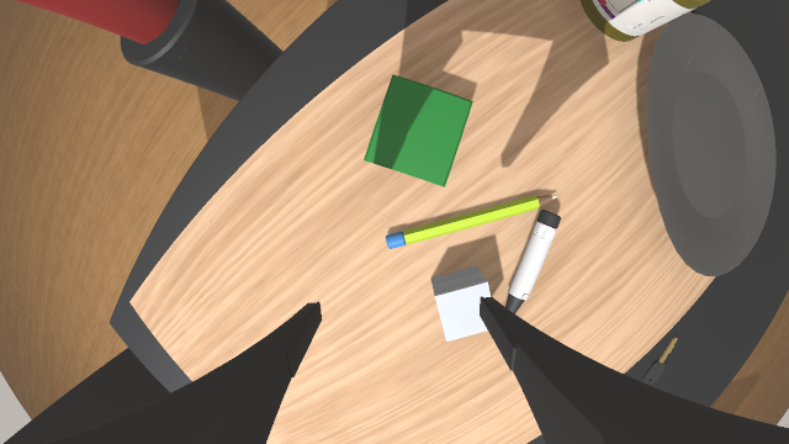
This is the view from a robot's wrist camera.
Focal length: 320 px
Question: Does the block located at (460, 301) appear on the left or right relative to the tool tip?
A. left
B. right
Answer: B

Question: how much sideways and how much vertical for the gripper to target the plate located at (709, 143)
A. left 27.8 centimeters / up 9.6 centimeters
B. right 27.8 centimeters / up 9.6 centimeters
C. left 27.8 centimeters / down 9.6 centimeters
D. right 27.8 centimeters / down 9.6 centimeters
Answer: B

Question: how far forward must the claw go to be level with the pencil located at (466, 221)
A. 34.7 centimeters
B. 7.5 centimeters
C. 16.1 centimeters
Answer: B

